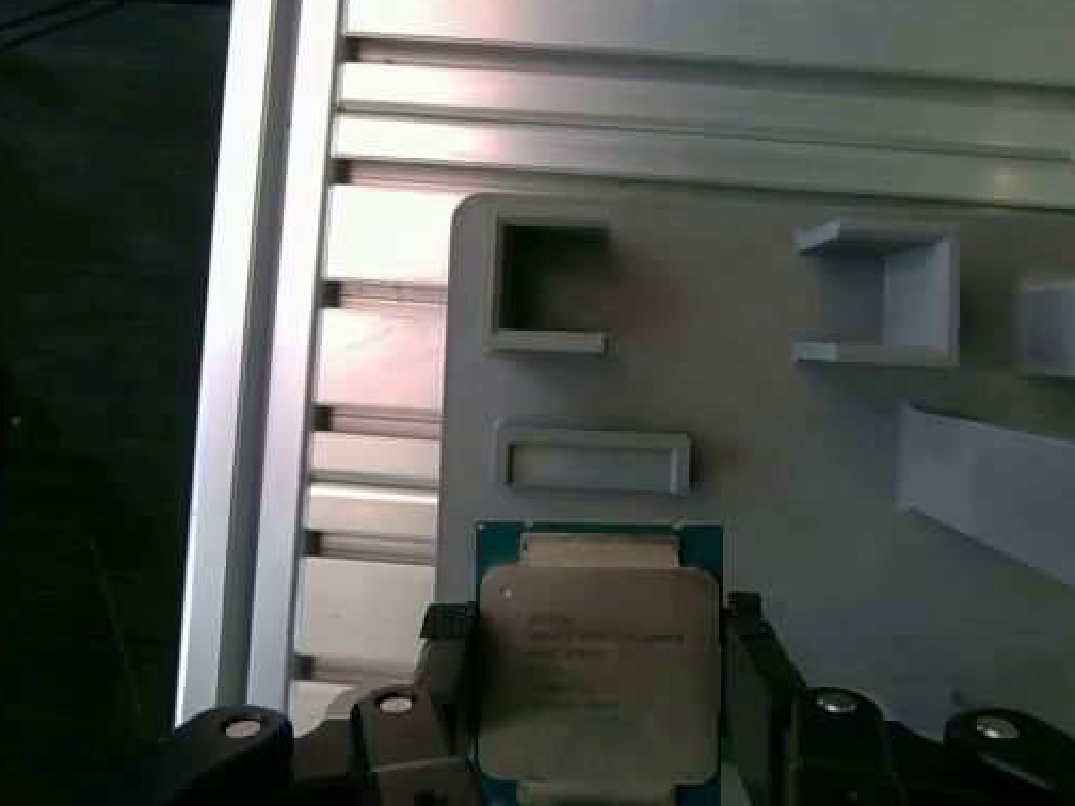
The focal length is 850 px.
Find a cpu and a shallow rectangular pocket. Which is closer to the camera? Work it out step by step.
Cpu: at (600, 666), depth ≈ 14.9 cm
Shallow rectangular pocket: at (591, 461), depth ≈ 25.2 cm
Depths: 14.9 < 25.2
Closer to the camera: cpu
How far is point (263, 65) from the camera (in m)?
0.274
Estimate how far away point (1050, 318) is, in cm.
24.6
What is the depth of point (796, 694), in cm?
12.1
